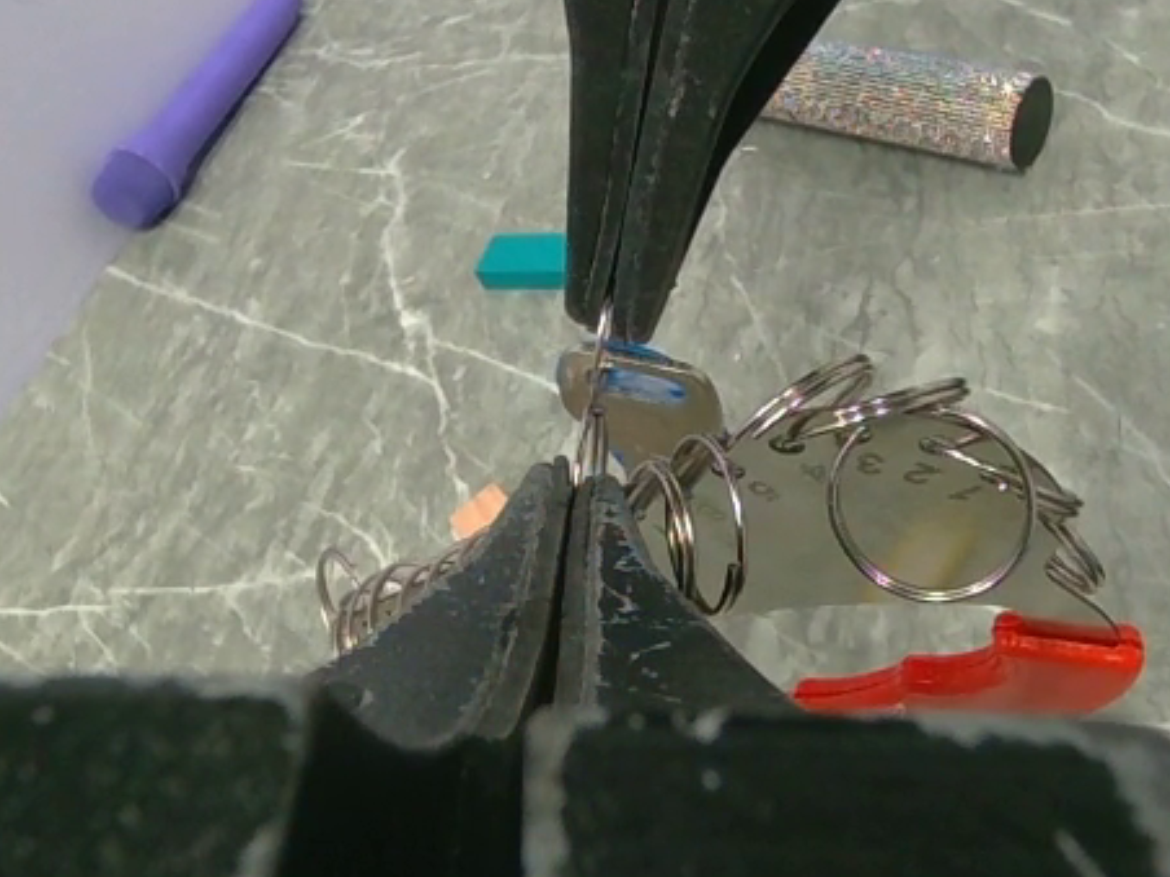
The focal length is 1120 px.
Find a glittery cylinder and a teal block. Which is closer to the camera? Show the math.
Glittery cylinder: at (904, 99), depth ≈ 47.9 cm
Teal block: at (518, 265), depth ≈ 53.7 cm
Comparison: 47.9 < 53.7
Answer: glittery cylinder
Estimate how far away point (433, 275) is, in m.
0.578
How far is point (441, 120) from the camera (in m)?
0.669
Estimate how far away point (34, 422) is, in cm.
63.5
